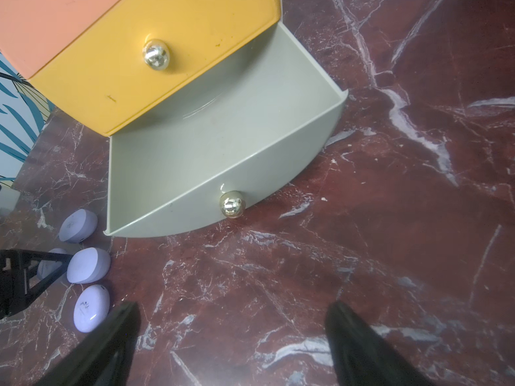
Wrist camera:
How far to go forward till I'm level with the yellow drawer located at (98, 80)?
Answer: 16.0 centimeters
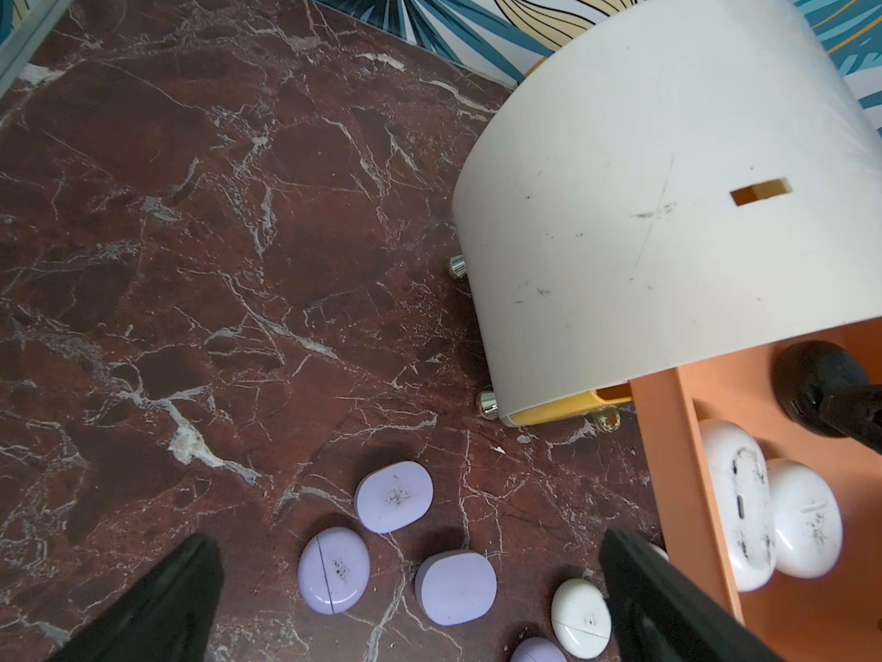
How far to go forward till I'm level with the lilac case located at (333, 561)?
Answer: 11.4 centimeters
